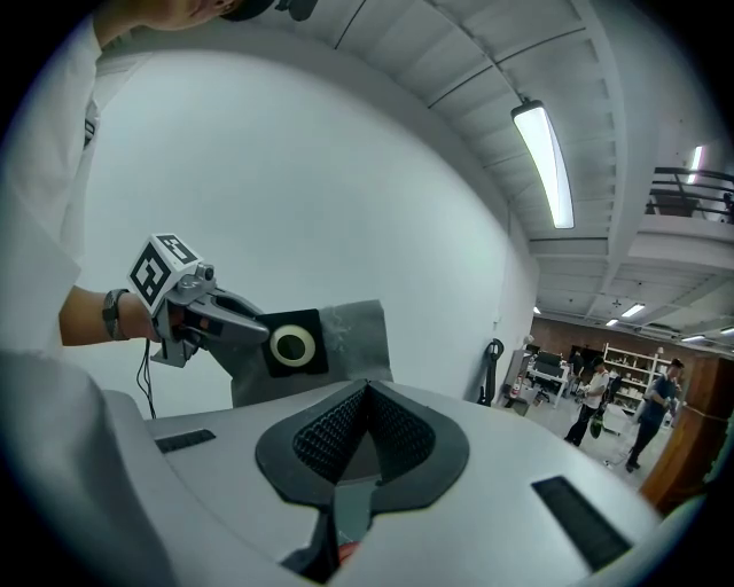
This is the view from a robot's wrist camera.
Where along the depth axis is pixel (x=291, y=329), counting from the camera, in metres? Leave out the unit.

0.199

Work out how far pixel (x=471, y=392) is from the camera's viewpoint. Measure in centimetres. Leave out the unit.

138.3

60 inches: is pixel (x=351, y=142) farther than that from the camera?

No

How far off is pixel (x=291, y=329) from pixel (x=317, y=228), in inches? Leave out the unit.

19.3

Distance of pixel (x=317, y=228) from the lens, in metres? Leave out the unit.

0.589

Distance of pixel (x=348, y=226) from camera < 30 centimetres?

No

